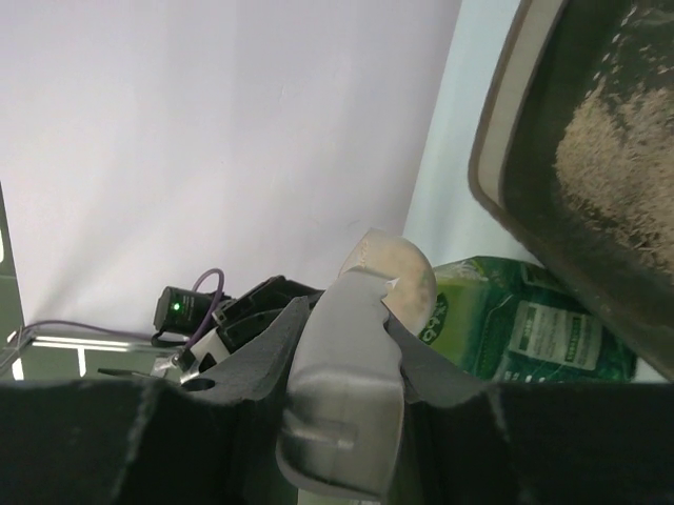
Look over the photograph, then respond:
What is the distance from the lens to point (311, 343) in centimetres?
9.6

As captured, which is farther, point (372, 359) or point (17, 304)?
point (17, 304)

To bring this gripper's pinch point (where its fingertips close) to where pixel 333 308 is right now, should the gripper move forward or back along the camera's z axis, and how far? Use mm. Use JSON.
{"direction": "back", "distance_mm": 31}

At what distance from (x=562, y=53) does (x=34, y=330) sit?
130.4 centimetres

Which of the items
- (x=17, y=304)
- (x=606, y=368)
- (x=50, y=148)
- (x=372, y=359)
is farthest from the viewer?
(x=17, y=304)

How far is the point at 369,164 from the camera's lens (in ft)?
3.233

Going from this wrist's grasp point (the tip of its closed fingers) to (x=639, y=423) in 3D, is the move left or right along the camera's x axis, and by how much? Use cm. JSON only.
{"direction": "right", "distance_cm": 2.4}

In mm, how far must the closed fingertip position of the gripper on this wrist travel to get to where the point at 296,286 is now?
340

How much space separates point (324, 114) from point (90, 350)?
874mm

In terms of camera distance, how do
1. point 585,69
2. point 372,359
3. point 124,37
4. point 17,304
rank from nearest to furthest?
point 372,359, point 585,69, point 124,37, point 17,304

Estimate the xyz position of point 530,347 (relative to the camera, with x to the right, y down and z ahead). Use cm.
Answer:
(15.5, 7.7, 33.8)

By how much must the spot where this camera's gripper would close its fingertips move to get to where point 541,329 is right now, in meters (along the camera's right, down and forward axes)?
(0.166, 0.045, 0.187)

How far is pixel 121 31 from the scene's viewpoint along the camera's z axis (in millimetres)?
821

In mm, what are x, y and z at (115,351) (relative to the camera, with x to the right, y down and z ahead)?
(-607, 260, 1094)

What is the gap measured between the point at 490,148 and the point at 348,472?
0.417m

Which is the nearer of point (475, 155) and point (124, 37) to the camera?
point (475, 155)

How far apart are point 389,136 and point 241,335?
26.33 inches

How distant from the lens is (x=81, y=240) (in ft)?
3.293

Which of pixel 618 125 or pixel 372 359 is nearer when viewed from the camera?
pixel 372 359

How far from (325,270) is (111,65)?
66.8cm

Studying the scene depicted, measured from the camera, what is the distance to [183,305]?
0.490 metres

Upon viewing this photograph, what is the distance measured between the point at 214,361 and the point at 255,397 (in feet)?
1.322

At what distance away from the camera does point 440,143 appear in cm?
85.6

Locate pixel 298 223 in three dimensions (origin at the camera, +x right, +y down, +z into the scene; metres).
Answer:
(-0.109, -0.079, 1.036)

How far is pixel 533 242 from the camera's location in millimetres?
350

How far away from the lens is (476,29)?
0.744m

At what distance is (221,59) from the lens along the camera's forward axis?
2.823ft
